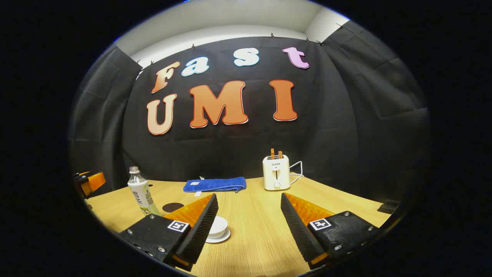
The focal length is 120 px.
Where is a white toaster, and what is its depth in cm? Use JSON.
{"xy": [276, 173], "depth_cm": 52.2}
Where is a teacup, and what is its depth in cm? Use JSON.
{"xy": [218, 227], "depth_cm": 20.3}
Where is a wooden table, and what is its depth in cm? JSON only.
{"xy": [261, 231], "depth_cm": 23.2}
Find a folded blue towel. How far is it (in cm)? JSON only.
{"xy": [215, 184], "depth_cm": 58.8}
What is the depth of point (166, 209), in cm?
32.4
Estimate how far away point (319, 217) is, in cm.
7.2
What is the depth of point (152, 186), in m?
0.57
